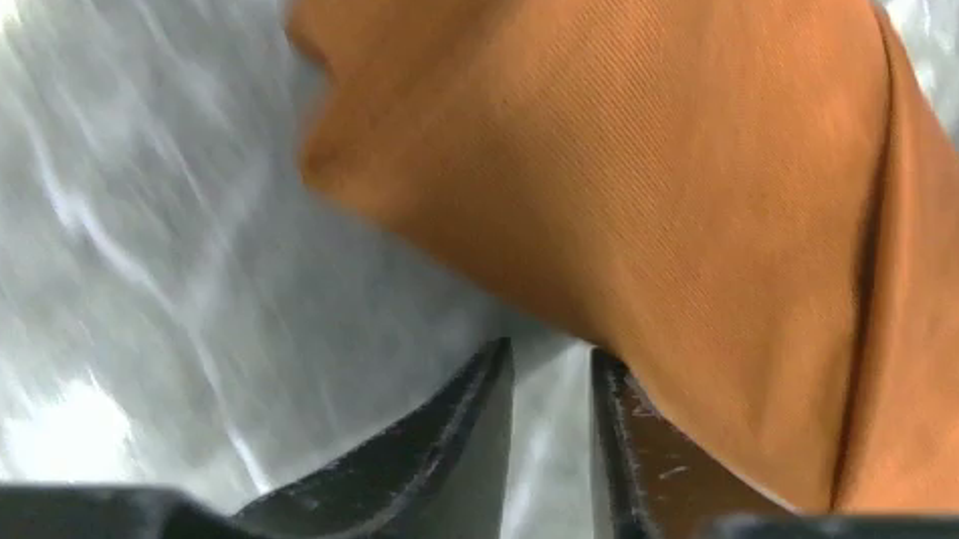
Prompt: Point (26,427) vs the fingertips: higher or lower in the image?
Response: Lower.

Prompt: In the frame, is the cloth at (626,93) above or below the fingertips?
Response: Above.

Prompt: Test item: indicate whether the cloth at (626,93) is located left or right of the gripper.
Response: Right.

